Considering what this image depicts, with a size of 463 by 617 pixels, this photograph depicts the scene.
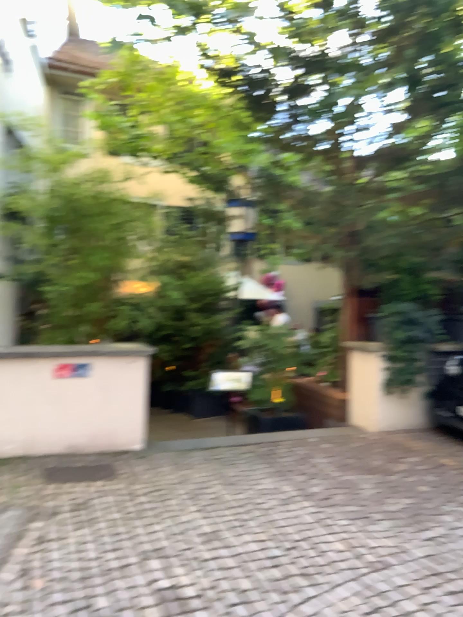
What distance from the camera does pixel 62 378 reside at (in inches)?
172

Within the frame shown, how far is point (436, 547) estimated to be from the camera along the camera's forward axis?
313cm

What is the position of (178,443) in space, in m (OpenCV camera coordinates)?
(-0.48, 1.30, 4.77)

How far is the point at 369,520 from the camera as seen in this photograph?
3.44 metres

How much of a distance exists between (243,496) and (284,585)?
1080mm

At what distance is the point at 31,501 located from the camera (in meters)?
3.37

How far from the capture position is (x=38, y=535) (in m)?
2.92

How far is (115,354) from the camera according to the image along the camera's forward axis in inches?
180

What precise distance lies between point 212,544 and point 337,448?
2236 millimetres

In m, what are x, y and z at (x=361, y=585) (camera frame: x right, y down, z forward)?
(0.67, 1.46, 2.66)

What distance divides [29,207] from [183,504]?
2935 mm

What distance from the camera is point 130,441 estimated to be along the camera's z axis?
459cm

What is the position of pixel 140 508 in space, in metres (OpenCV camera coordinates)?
(-0.59, 1.34, 3.38)

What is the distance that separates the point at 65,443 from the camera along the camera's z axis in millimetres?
4410

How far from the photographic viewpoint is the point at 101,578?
254 centimetres
